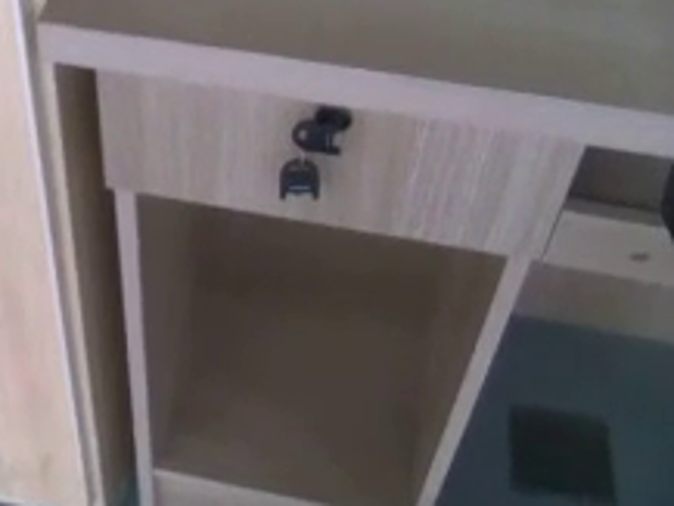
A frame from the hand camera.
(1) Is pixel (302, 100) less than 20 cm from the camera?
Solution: no
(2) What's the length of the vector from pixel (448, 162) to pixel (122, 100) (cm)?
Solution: 18.3 cm
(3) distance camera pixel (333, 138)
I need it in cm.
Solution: 56.4 cm
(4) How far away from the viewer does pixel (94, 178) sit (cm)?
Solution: 66.4 cm
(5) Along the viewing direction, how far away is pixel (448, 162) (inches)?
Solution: 22.6 in
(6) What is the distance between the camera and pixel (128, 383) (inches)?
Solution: 34.4 in
